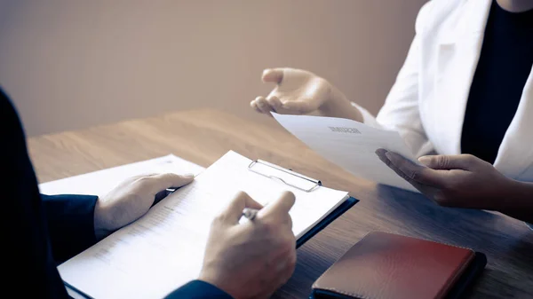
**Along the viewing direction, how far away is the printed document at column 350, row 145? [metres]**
Around 0.970 metres

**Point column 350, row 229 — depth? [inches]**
Around 38.1 inches

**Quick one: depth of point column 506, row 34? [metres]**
Around 1.224 metres

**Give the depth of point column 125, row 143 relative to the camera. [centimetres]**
Around 125.6 centimetres

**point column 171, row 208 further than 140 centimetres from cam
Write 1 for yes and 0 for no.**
0

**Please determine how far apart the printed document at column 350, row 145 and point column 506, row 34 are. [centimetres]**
Around 42.6 centimetres

